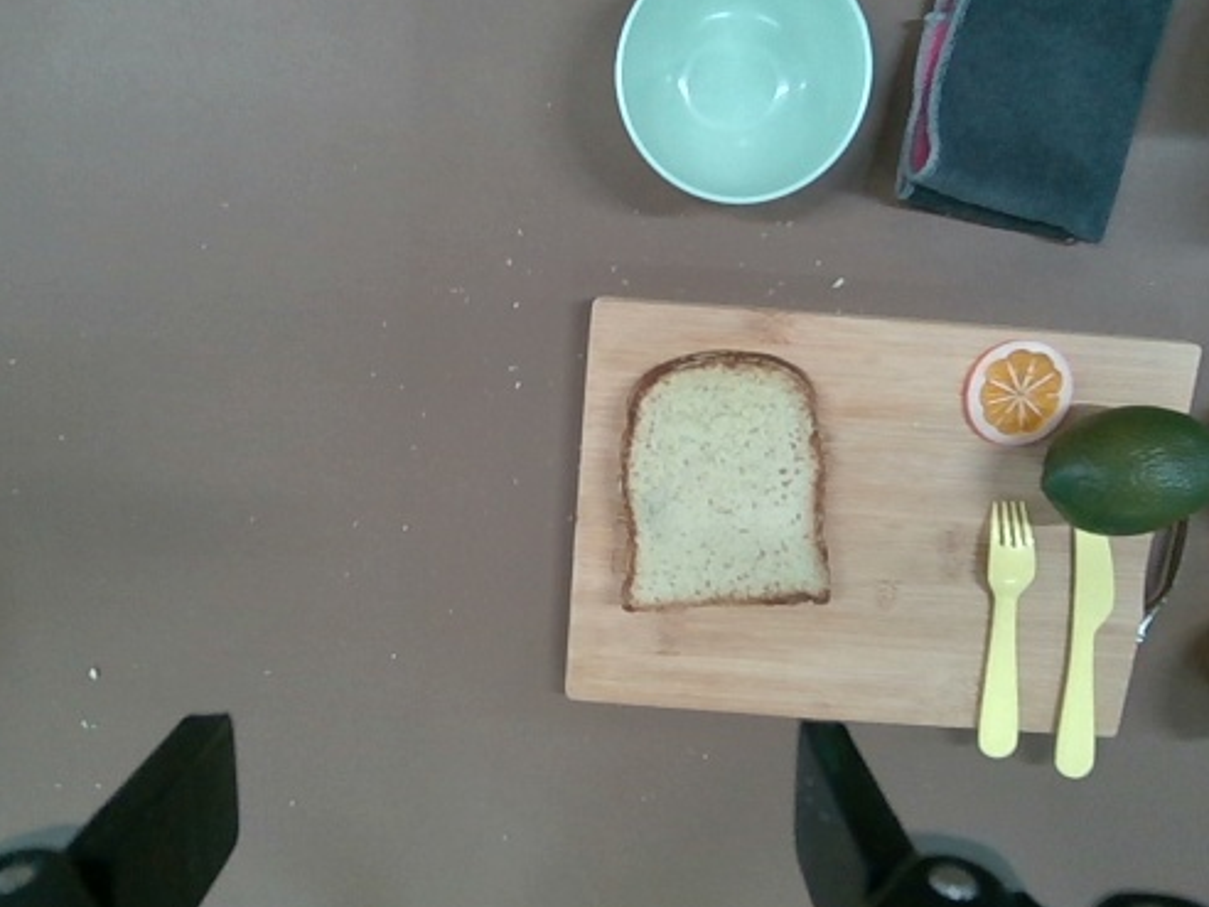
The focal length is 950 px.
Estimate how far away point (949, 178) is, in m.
0.461
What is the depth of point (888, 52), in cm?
48.8
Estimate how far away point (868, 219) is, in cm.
50.8
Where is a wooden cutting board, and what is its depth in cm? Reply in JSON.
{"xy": [895, 650], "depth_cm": 54.8}
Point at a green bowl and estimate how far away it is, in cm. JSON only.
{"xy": [743, 60], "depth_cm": 47.6}
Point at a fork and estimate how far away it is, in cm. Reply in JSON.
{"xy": [1011, 551], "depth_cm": 52.1}
